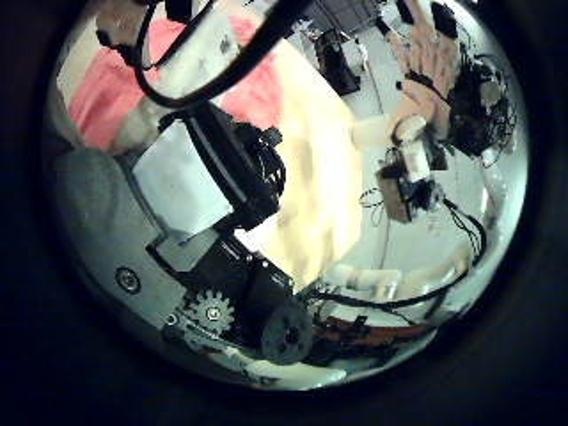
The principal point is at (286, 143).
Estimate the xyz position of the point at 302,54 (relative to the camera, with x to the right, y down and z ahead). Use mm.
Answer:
(155, -843, 1111)

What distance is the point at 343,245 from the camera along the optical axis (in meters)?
0.464

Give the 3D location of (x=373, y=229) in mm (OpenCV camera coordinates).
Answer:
(772, 759, 915)

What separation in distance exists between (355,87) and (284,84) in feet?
4.432

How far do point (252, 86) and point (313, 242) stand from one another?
40.5 centimetres

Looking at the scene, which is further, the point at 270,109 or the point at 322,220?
the point at 322,220

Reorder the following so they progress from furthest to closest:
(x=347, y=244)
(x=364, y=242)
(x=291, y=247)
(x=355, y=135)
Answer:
(x=364, y=242) > (x=355, y=135) > (x=347, y=244) > (x=291, y=247)

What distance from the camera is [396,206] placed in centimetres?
11.7

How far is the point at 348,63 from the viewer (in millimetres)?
1082

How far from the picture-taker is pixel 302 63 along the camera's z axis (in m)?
0.422

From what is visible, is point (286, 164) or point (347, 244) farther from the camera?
point (347, 244)

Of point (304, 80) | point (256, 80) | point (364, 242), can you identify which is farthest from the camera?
point (364, 242)

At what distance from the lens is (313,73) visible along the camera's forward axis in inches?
18.38

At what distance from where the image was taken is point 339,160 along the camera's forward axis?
0.510 m

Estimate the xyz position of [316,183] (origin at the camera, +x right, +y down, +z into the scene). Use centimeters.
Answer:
(8.7, 11.3, 36.7)

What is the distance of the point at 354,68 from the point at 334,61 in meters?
0.410

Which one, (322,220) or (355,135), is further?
(355,135)

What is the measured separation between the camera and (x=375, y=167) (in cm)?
107.0

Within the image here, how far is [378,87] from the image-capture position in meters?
1.224

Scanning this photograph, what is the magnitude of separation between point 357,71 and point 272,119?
1.358m

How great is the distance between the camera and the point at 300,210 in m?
0.303

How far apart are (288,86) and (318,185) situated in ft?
0.952

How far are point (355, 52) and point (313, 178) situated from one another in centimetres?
131.9
